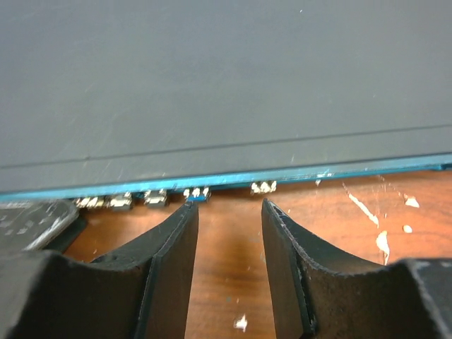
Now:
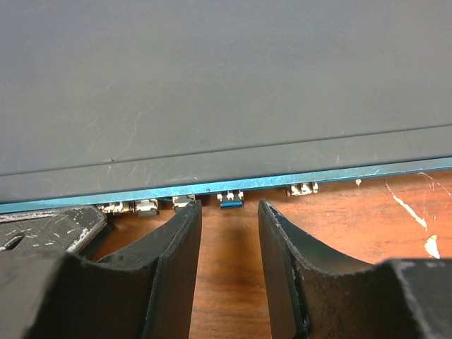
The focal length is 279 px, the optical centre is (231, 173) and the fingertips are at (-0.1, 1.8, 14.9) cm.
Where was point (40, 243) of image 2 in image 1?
[12, 232]
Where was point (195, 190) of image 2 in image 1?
[163, 186]
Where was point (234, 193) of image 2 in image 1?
[200, 189]
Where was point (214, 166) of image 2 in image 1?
[181, 164]
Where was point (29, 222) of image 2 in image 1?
[3, 212]
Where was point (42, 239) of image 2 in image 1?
[14, 228]
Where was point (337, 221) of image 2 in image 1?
[298, 217]
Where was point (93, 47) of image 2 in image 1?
[74, 54]
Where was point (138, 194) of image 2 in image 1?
[110, 189]
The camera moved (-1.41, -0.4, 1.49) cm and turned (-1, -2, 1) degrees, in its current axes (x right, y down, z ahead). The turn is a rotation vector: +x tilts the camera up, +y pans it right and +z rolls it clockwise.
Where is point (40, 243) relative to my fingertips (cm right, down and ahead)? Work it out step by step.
Same point in image 1: (12, 232)
Lens distortion: small
Corrected for the turn = (12, 232) rotated by (1, 2, -1) degrees = (29, 229)
Parallax in y = 229 − 243 = -14 px
Pixels from centre = 229 − 173 = 56 px
Depth = (focal length × move down − pixels from centre × move ahead) ÷ parallax = (279 × (-0.4) − 56 × 1.49) ÷ (-14) = (-111.6 − 83.44) ÷ (-14) = -195.04 ÷ (-14) = 13.9 cm
Right of the camera ≈ -9.7 cm
Down from the camera ≈ 3.5 cm
Offset = (right, down, depth) − fingertips = (-9.7, 3.5, 13.9) − (-0.1, 1.8, 14.9) = (-9.6, 1.7, -1.0) cm
Would closing now pinch that exact spot? no
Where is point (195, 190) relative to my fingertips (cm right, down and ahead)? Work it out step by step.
Same point in image 1: (163, 186)
Lens distortion: small
Corrected for the turn = (163, 186) rotated by (1, 2, -1) degrees = (173, 182)
Parallax in x = 173 − 195 = -22 px
Pixels from centre = 173 − 231 = -58 px
Depth = (focal length × move right − pixels from centre × move ahead) ÷ parallax = (279 × (-1.41) − (-58) × 1.49) ÷ (-22) = (-393.39 − (-86.42)) ÷ (-22) = -306.97 ÷ (-22) = 14.0 cm
Right of the camera = (x − centre x) × depth ÷ focal length = (195 − 231) × 14.0 ÷ 279 = -1.8 cm
Down from the camera = (y − centre y) × depth ÷ focal length = (190 − 173) × 14.0 ÷ 279 = 0.9 cm
Offset = (right, down, depth) − fingertips = (-1.8, 0.9, 14.0) − (-0.1, 1.8, 14.9) = (-1.7, -0.9, -0.9) cm
Would closing now pinch that exact spot? maybe
